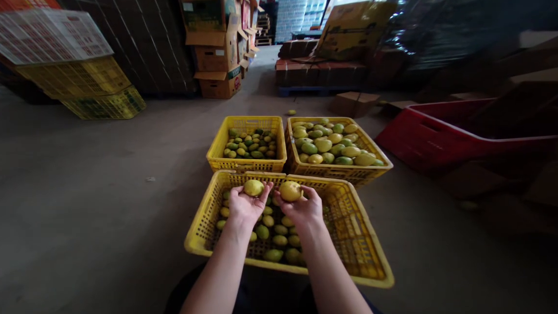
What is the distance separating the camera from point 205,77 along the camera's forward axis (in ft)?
4.772

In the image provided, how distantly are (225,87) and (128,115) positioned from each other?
109.9cm

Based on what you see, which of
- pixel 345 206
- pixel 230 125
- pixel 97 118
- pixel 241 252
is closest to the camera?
pixel 241 252

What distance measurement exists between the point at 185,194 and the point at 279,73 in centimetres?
175.0

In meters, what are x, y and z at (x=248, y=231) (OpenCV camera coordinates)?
(-0.056, 0.181, 0.275)

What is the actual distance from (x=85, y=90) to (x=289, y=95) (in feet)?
6.254

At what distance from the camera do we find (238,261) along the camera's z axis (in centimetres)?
24.5

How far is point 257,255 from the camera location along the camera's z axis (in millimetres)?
575

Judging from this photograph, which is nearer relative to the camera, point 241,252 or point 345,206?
point 241,252

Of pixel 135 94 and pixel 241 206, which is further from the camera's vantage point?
pixel 135 94

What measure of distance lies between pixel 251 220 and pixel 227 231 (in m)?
0.050

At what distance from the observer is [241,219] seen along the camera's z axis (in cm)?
27.6

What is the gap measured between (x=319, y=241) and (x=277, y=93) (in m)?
1.849

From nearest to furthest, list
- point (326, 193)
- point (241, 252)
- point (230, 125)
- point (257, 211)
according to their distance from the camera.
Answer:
1. point (241, 252)
2. point (257, 211)
3. point (326, 193)
4. point (230, 125)

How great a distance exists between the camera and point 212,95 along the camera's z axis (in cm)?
164.7

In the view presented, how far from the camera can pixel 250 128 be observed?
40.89 inches

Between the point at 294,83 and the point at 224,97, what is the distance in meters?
0.767

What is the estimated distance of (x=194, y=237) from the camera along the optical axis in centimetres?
39.0

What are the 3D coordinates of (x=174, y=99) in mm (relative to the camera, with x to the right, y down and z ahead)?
(-1284, -968, 1659)

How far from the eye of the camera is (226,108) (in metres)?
1.574

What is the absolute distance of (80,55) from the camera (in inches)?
29.61

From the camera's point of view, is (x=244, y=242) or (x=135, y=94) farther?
(x=135, y=94)

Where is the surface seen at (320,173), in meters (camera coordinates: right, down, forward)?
(0.169, 0.098, 0.748)
